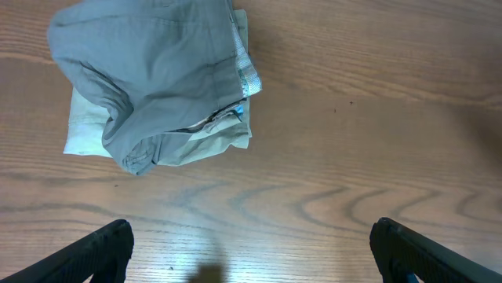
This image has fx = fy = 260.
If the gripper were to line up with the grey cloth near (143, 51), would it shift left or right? left
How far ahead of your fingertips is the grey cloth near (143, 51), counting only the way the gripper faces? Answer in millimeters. 335
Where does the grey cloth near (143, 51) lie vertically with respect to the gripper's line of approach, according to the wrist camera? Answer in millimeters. 26 up
